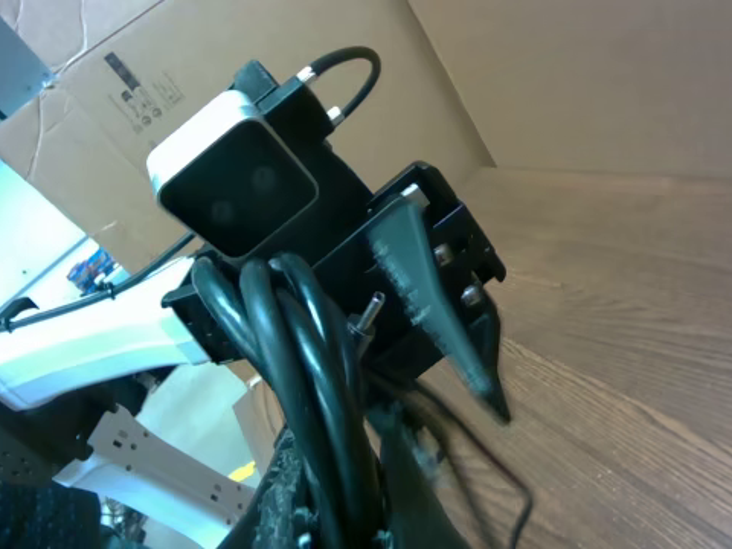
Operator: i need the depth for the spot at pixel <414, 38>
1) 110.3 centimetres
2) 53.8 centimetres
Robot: 1) 110.3 centimetres
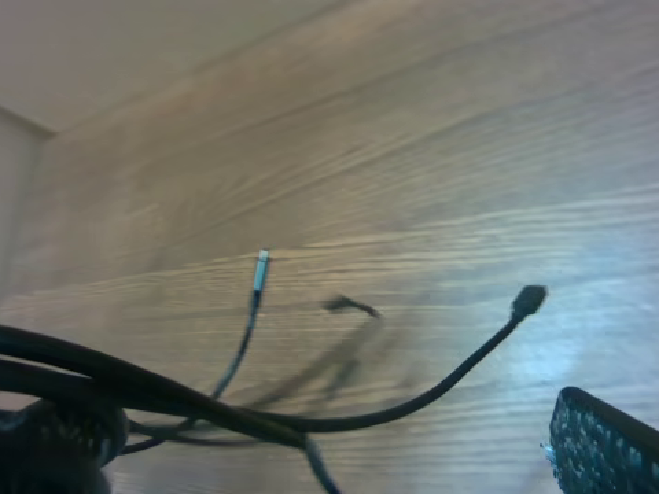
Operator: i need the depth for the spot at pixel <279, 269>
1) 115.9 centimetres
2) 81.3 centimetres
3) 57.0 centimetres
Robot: 3) 57.0 centimetres
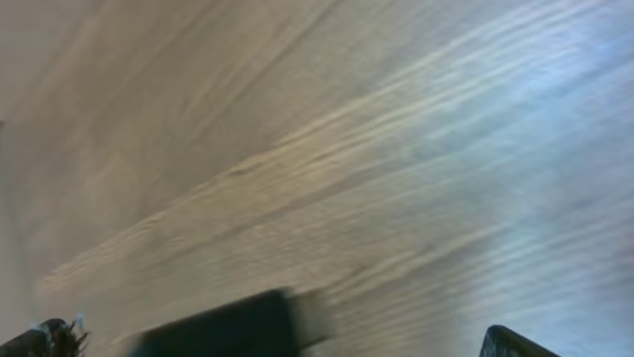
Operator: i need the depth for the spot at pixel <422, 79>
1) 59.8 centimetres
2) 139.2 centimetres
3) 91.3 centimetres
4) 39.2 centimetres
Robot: 4) 39.2 centimetres
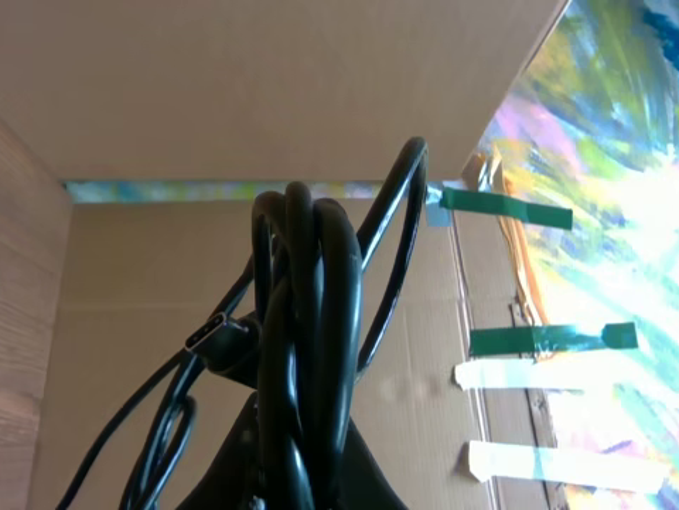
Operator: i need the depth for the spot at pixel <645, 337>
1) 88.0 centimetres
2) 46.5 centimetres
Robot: 1) 88.0 centimetres
